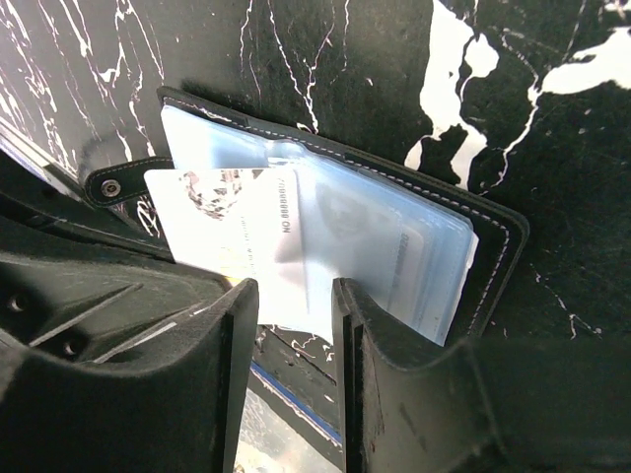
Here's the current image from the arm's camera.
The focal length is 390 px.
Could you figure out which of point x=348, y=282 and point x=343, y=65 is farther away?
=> Point x=348, y=282.
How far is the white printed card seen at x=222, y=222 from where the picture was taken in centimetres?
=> 15.3 centimeters.
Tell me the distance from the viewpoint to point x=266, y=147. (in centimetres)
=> 14.0 centimeters.
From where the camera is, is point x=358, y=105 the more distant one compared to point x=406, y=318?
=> Nope.
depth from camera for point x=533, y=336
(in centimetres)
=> 11.7 centimeters.
